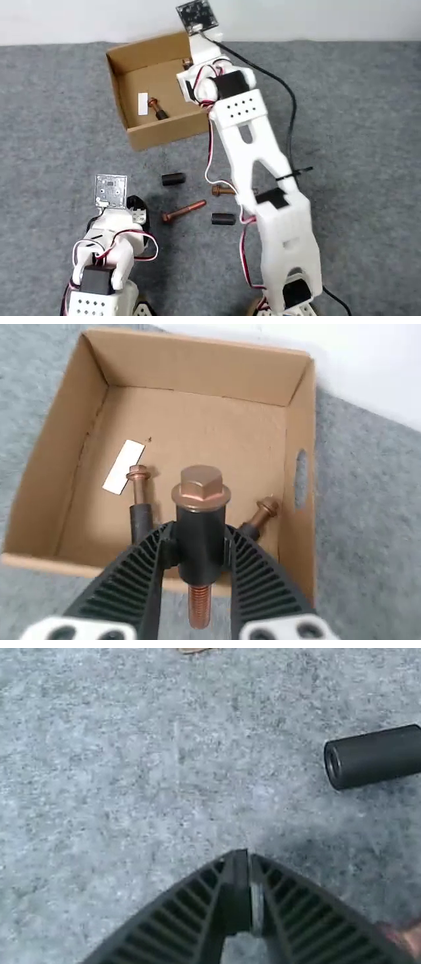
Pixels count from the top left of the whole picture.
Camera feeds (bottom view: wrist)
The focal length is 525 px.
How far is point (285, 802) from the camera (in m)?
0.190
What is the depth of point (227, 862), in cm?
12.1
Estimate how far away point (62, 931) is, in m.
0.167
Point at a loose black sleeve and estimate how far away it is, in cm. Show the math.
Pixel: (377, 755)
Edge pixels: (372, 732), (382, 781)
Apparent size = √((382 − 372)² + (781 − 732)²) = 50 px
Real size ≈ 1.8 cm
Distance from the camera = focal length × real size / apparent size = 525 × 1.8 / 50 = 18.9 cm
